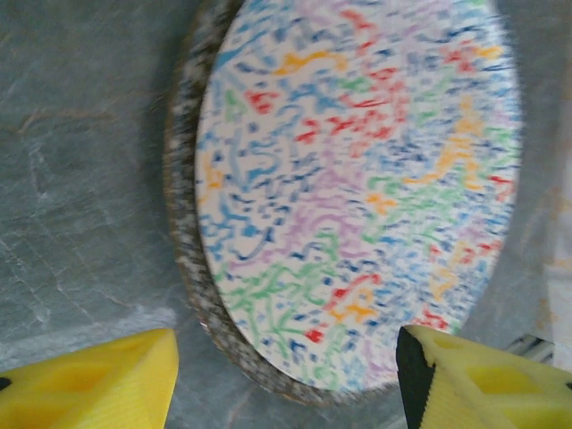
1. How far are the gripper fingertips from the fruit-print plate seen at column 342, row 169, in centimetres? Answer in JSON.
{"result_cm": 11.1}
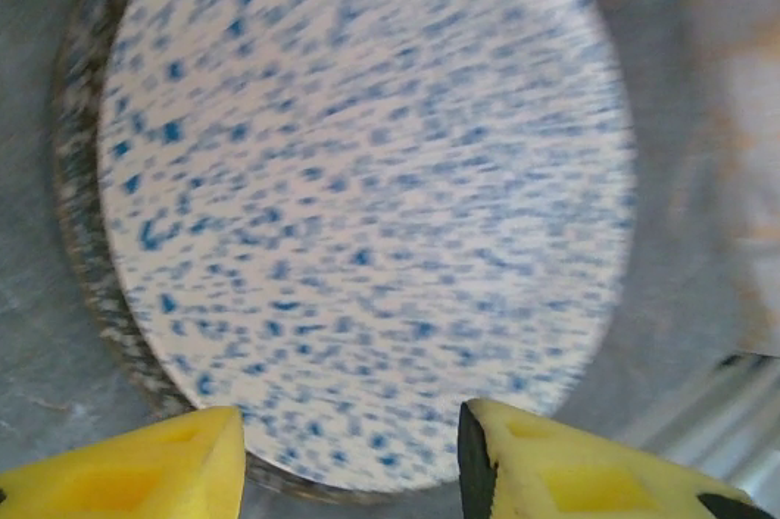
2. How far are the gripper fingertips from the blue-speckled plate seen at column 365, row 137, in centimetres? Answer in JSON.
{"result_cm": 15.4}
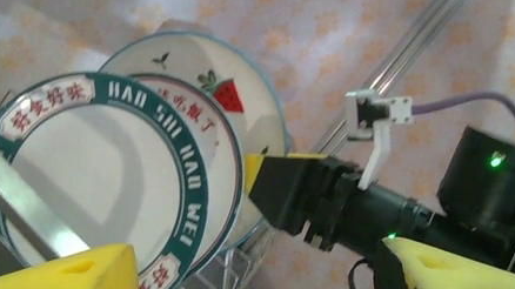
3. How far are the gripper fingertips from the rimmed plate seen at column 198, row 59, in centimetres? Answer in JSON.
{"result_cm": 34.1}
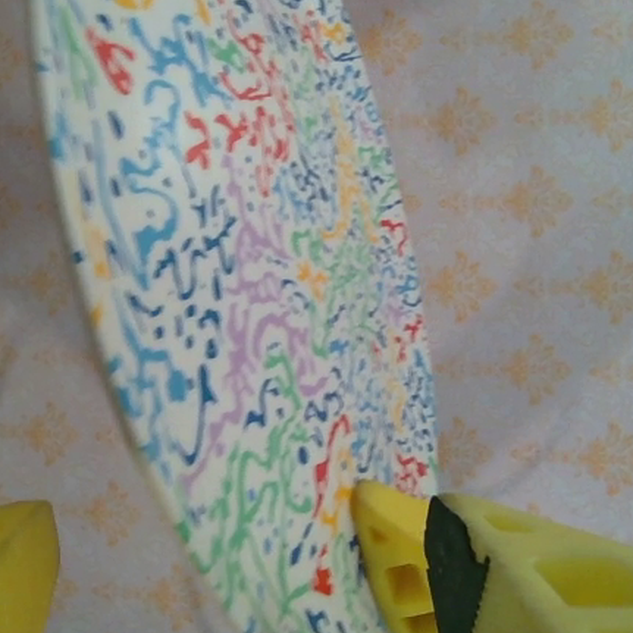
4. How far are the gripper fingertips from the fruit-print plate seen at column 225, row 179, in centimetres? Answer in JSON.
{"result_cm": 7.2}
